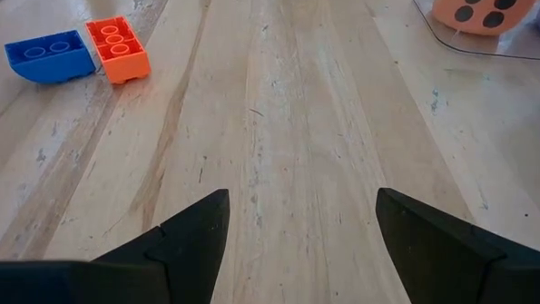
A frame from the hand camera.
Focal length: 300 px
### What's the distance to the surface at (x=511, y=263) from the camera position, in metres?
It's roughly 0.055 metres from the lens.

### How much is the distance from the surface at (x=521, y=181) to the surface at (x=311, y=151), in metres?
0.144 metres

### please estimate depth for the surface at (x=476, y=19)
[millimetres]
The surface at (x=476, y=19) sits about 304 millimetres away.

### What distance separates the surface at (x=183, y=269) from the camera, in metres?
That's 0.067 metres.

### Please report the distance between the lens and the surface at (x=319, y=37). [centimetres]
The camera is 30.0 centimetres from the surface at (x=319, y=37).

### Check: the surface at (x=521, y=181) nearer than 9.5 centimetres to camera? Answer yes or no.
No.

